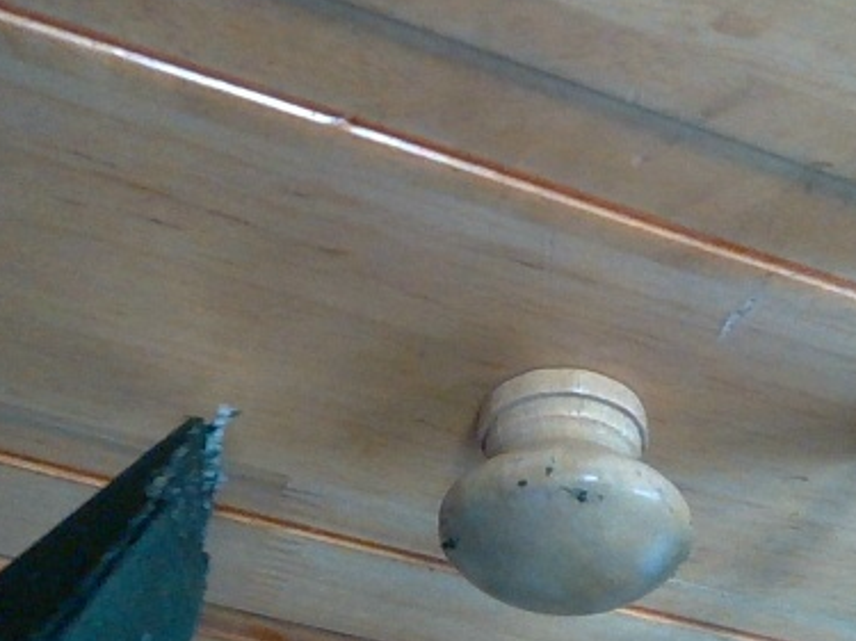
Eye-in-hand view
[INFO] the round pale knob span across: 0.023 m
